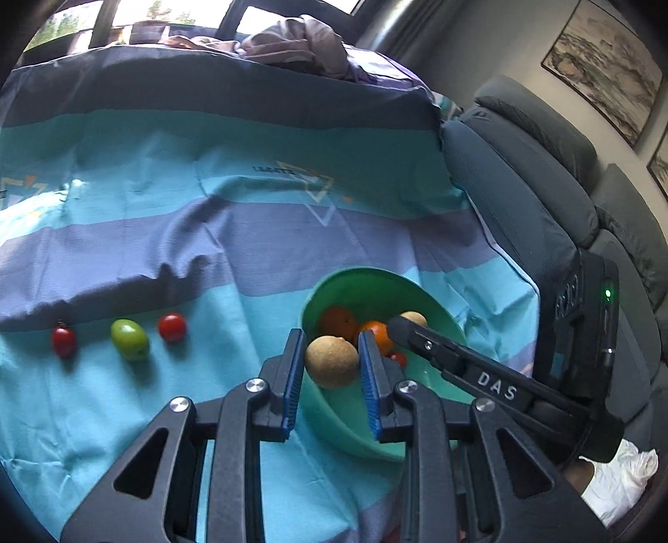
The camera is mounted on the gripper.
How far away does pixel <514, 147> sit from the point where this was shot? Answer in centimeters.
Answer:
66.3 centimeters
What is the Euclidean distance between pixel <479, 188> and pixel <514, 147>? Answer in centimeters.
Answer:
28.5 centimeters
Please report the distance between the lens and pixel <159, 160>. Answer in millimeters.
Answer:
320 millimeters
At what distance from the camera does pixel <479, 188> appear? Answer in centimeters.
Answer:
64.3 centimeters
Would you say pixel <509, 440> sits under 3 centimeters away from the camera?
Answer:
no
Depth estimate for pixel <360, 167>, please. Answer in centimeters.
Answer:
58.2 centimeters
